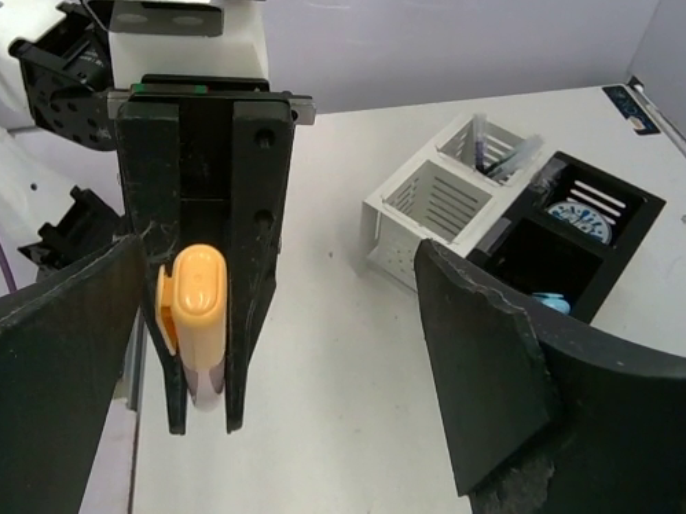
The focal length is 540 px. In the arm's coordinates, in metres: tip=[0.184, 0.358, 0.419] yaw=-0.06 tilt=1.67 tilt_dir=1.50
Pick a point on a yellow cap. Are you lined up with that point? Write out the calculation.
Yellow cap: at (193, 294)
Spot straight below the gripper: below the picture
Gap right in the picture ~ -0.020 m
Gap up in the picture ~ -0.017 m (measured in the arm's xy plane; from this camera angle, the point appears above the landing spot)
Picture right, in the arm's axes = (cos(yaw), sin(yaw)) = (cos(-0.06), sin(-0.06)) = (0.998, -0.060)
Picture up, in the arm's axes = (-sin(yaw), cos(yaw)) = (0.060, 0.998)
Move = gap right * picture right + gap up * picture up = -0.020 * (0.998, -0.060) + (-0.017) * (0.060, 0.998) = (-0.021, -0.016) m
Target = tip + move = (0.184, 0.358) + (-0.021, -0.016) = (0.163, 0.342) m
Distance to move = sqrt((-0.021)**2 + (-0.016)**2) = 0.026 m
Lined up (within 0.02 m)? 0.026 >= 0.02, so no
